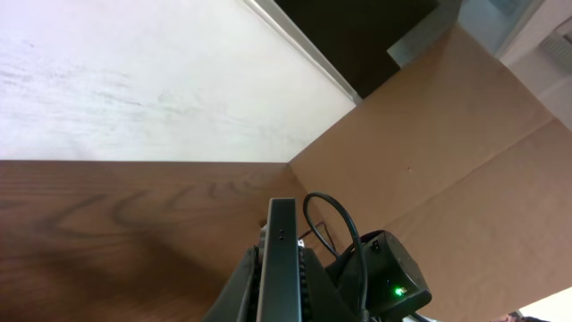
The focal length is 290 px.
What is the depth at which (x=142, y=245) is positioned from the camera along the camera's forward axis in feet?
1.503

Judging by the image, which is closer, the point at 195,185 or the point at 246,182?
the point at 195,185

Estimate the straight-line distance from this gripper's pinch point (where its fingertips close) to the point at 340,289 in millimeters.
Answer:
178

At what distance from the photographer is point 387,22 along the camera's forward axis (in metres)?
0.909

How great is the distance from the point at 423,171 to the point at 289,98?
21.99 inches

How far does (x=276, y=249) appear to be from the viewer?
8.1cm

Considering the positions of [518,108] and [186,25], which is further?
[518,108]

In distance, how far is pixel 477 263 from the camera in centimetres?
90.5

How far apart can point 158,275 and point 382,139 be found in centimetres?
84.4

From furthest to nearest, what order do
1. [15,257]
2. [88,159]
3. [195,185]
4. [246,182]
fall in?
1. [246,182]
2. [195,185]
3. [88,159]
4. [15,257]

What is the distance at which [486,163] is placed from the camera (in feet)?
2.950

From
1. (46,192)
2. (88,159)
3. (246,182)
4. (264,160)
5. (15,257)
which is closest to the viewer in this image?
(15,257)

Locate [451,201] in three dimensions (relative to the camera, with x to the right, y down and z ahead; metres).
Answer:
(0.535, 0.132, 0.945)

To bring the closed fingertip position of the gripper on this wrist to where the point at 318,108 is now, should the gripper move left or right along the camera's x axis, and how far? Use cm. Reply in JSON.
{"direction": "right", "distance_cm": 9.5}

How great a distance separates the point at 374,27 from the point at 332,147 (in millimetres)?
444

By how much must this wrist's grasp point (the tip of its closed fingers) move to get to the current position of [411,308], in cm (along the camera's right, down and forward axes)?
(10.7, 9.3, 15.3)

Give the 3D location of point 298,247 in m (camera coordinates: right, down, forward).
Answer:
(0.003, 0.025, 0.083)

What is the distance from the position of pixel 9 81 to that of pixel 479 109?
1078 mm

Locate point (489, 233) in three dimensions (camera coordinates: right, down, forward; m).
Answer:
(0.625, 0.226, 0.894)

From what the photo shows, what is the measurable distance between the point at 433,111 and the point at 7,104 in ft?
3.375

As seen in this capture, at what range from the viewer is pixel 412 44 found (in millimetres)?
1038

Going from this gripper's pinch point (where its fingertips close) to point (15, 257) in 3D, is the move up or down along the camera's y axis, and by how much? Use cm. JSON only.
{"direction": "down", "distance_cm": 7.4}

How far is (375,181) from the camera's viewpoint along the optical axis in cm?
105.7

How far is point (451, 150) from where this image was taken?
0.942 metres

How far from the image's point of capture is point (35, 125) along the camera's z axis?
0.362 metres

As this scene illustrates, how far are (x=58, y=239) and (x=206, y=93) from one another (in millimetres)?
302

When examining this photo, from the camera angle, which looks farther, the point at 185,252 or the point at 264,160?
the point at 264,160
